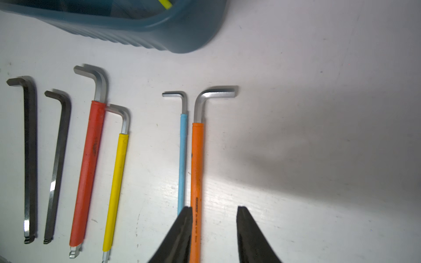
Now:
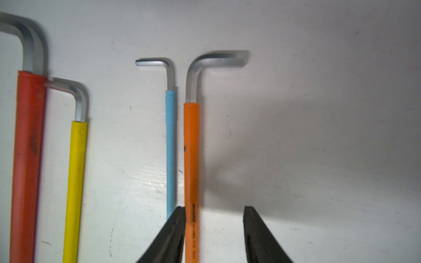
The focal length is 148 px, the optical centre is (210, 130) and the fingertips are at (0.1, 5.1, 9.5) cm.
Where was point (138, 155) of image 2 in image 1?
[160, 159]
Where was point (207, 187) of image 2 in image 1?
[208, 186]
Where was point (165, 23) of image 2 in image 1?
[182, 68]
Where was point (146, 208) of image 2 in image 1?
[163, 200]
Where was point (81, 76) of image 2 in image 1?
[127, 103]
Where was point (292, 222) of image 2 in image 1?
[276, 220]
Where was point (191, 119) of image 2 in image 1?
[197, 134]
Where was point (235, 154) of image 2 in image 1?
[229, 162]
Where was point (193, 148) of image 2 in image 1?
[198, 155]
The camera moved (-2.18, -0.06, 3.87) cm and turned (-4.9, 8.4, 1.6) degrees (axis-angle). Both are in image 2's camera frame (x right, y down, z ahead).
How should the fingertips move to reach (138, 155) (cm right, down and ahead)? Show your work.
Match in image 1: (160, 159)
Lens distortion: small
Without the rotation = (160, 159) rotated by (4.9, -8.4, -1.6) degrees = (136, 149)
Shift in y = 149 − 155 = -6 px, too small to triangulate
Depth ≈ 12.3 cm
Right of the camera ≈ -6.1 cm
Down from the camera ≈ 1.9 cm
Offset = (right, down, depth) − fingertips = (-6.1, 1.9, 12.3) − (0.1, 5.1, 9.5) = (-6.2, -3.2, 2.8) cm
If I closed now, would that point be between the fingertips? no
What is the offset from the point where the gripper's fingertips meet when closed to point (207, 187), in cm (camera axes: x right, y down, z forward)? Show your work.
Match in image 1: (208, 186)
Lens distortion: small
Without the rotation = (208, 186) rotated by (4.9, -8.4, -1.6) degrees = (188, 173)
Shift in x = 188 − 207 = -19 px
Pixels from centre = 188 − 210 = -22 px
Depth = (focal length × move right − pixels from centre × move ahead) / shift = (148 × (-2.18) − (-22) × 3.87) / (-19) = (-322.64 − (-85.14)) / (-19) = -237.5 / (-19) = 12.5 cm
Right of the camera ≈ -0.3 cm
Down from the camera ≈ 4.5 cm
Offset = (right, down, depth) − fingertips = (-0.3, 4.5, 12.5) − (0.1, 5.1, 9.5) = (-0.4, -0.6, 3.0) cm
If I closed now, would that point be between the fingertips? no
